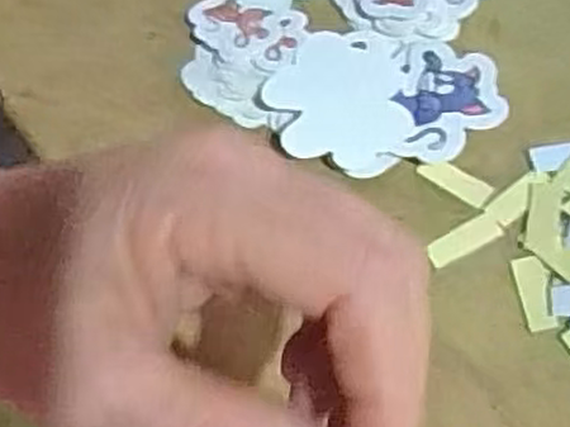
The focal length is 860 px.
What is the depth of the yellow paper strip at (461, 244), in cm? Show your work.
Edge pixels: (429, 260), (497, 222)
True size ~ 2.8 cm
Apparent size = sqrt((497 - 429)**2 + (260 - 222)**2) = 78 px
Depth = focal length * true size / apparent size = 860 * 2.8 / 78 = 30.9 cm
